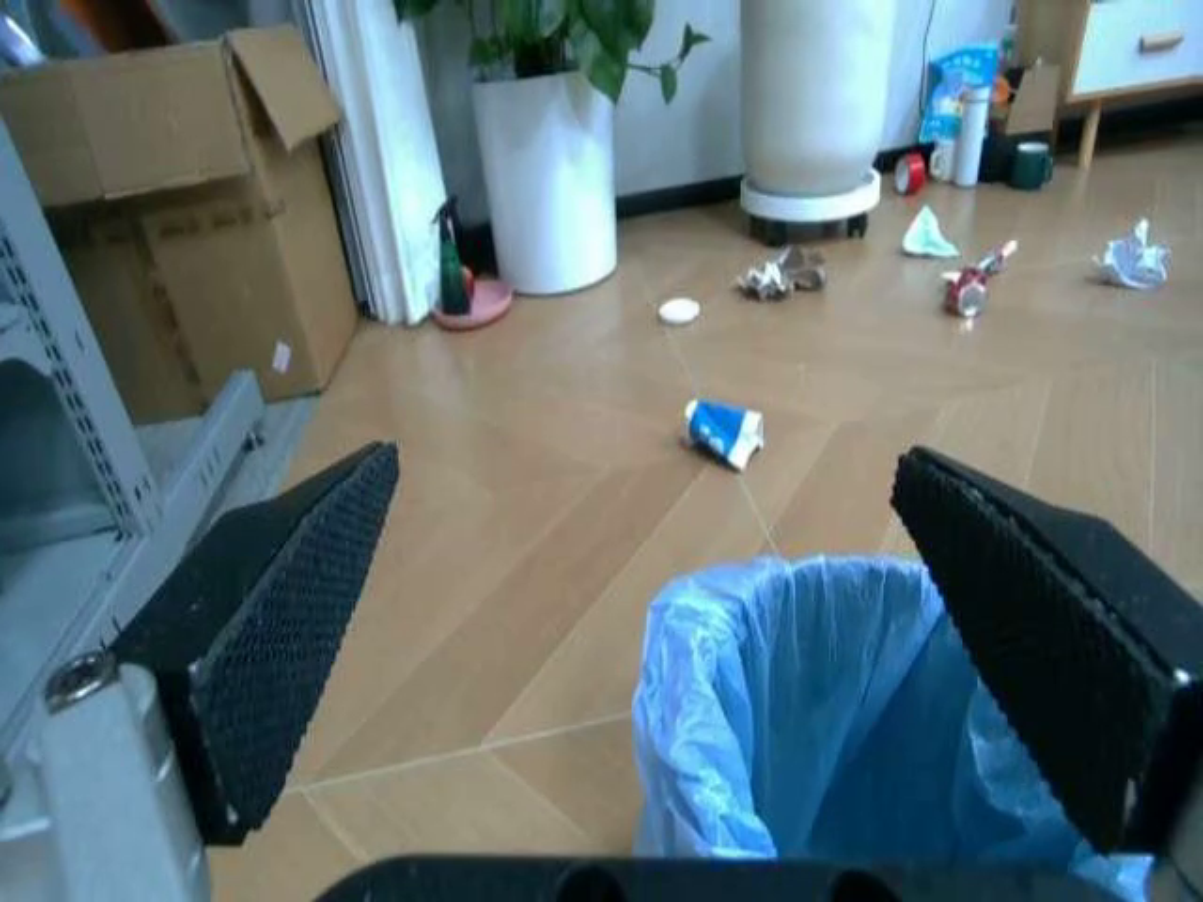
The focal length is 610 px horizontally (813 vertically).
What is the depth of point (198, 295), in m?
1.193
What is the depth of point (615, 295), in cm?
155.1
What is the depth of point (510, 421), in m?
1.150
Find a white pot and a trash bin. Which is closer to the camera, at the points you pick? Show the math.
White pot: at (546, 130), depth ~ 144.4 cm
Trash bin: at (820, 722), depth ~ 45.5 cm
Depths: 45.5 < 144.4
Closer: trash bin
